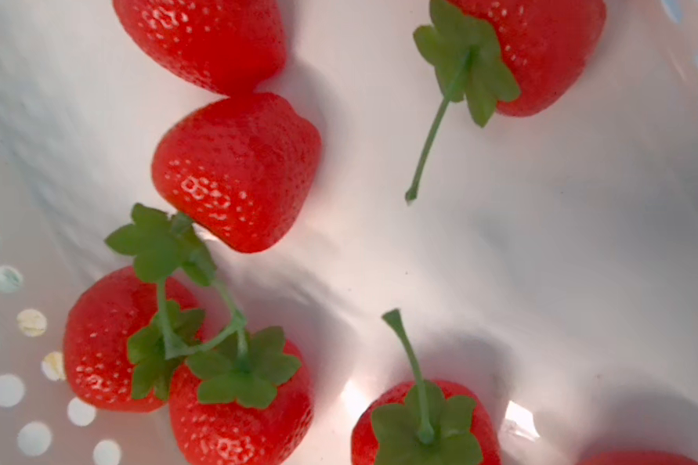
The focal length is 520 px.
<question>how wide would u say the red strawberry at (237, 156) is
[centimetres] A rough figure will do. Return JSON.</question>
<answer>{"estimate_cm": 4}</answer>
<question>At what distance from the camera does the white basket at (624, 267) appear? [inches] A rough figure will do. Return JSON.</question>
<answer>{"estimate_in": 6}</answer>
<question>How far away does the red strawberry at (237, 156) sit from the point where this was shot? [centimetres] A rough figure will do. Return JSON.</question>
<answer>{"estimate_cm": 14}</answer>
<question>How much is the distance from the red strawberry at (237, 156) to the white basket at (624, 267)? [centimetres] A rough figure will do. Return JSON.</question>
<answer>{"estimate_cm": 11}</answer>
